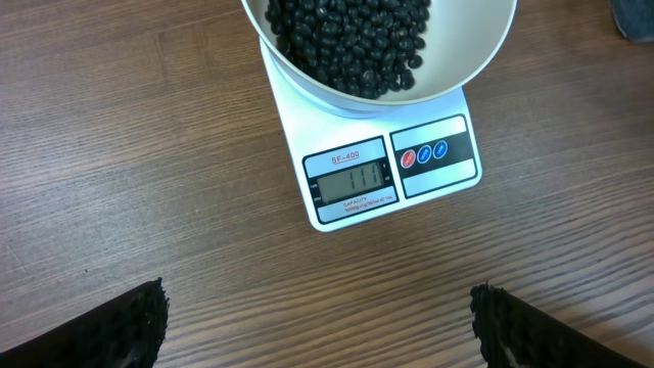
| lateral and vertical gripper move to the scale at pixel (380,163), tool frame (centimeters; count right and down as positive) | 4.2, 2.9 |
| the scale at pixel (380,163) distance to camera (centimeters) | 26.5 |
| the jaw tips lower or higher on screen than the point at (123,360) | higher |
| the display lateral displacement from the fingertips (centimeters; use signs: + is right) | 2.4 |
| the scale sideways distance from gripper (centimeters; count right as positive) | 4.2 |
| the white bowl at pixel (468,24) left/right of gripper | right |
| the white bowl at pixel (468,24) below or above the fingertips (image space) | above |
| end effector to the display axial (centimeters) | 16.8 |
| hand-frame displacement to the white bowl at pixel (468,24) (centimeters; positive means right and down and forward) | 9.7, -7.2, 18.3 |
